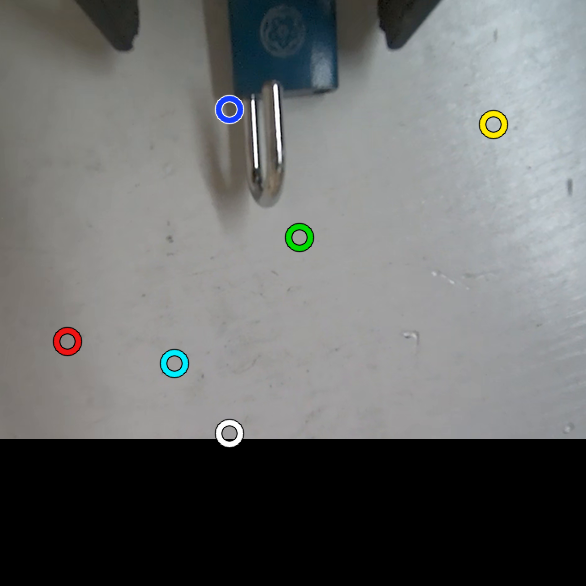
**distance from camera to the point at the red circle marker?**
11.1 cm

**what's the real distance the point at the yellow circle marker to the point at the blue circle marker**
6.8 cm

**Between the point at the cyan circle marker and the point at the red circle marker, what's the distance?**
3.1 cm

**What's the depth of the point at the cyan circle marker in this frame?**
11.4 cm

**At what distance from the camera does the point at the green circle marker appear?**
11.3 cm

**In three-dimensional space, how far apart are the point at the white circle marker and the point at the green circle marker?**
5.8 cm

